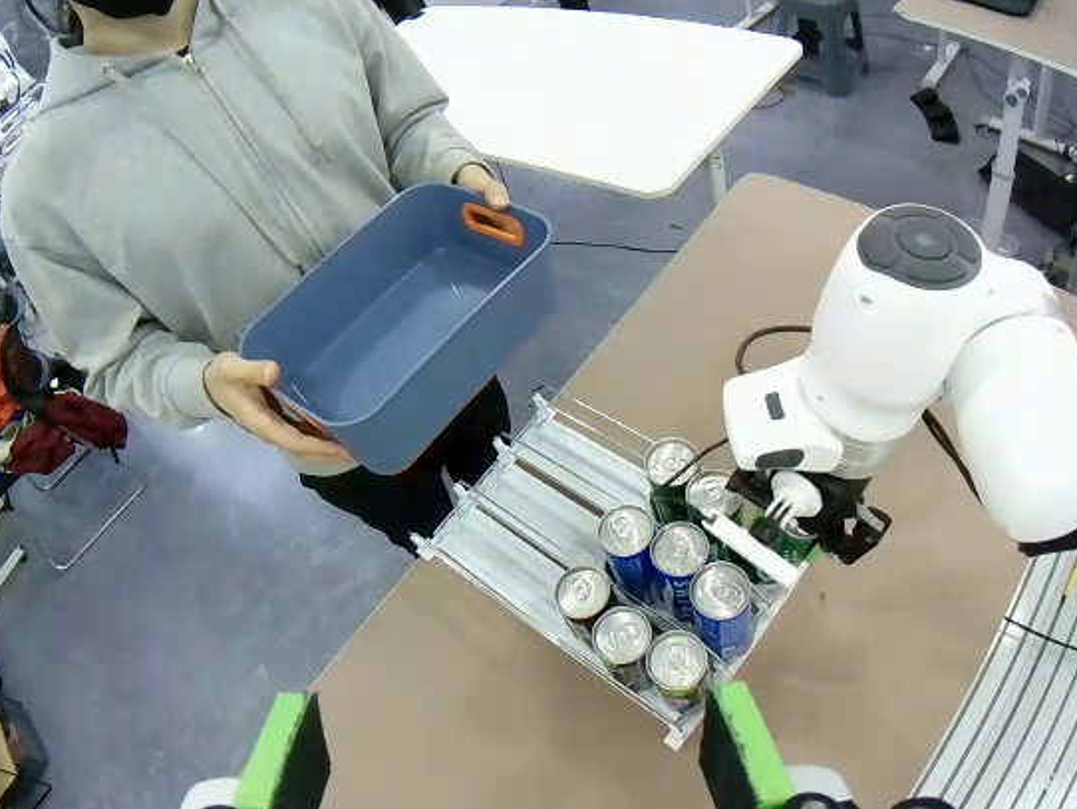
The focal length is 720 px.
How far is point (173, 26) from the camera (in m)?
0.542
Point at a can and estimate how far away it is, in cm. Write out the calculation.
Location: (620, 633)
Opposite edges: (595, 645), (647, 650)
Span in pixels = √((647 - 595)² + (650 - 645)²) = 52 px
Real span ≈ 4.4 cm
Depth = focal length × real span / span in pixels = 720 × 4.4 / 52 = 60.9 cm
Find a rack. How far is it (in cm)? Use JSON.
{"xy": [519, 527], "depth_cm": 82.0}
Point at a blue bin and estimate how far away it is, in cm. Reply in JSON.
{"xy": [400, 324], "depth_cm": 74.8}
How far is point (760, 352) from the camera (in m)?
0.845
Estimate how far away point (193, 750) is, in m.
1.783
